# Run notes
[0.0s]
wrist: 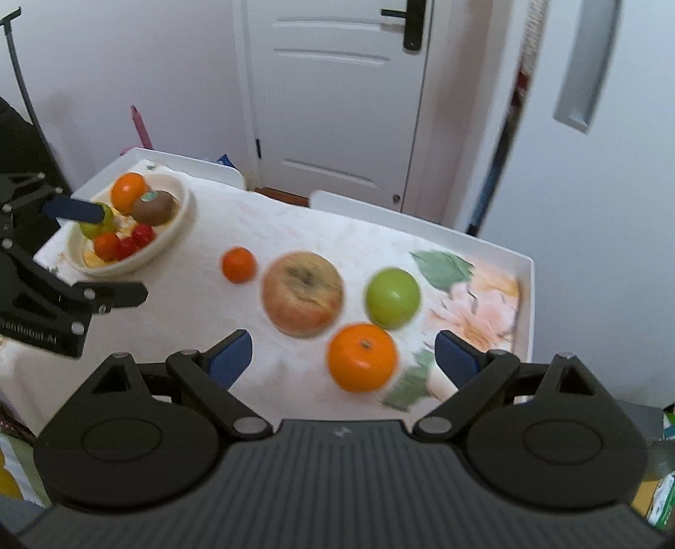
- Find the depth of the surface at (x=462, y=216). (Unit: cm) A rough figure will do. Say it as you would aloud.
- forty centimetres
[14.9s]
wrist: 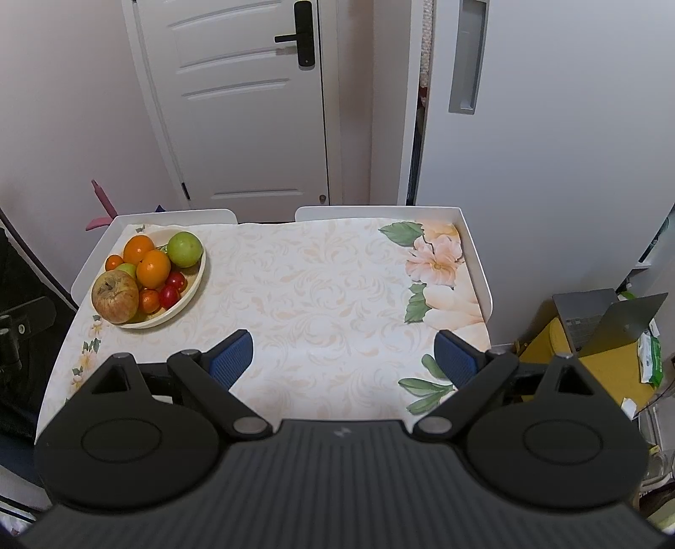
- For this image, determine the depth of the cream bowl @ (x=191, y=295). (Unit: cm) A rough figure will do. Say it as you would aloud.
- thirty-nine centimetres
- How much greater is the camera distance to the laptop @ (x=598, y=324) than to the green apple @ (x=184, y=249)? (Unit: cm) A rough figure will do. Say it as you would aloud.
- fourteen centimetres
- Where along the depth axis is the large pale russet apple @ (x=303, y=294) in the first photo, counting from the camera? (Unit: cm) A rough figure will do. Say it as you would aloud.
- twenty-four centimetres
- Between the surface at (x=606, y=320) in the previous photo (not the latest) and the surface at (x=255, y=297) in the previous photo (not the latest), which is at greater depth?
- the surface at (x=606, y=320) in the previous photo (not the latest)
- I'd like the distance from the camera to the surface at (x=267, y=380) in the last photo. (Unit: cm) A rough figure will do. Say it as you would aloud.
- thirty-four centimetres
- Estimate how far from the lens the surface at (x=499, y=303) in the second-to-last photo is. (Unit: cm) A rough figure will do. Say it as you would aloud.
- thirty centimetres
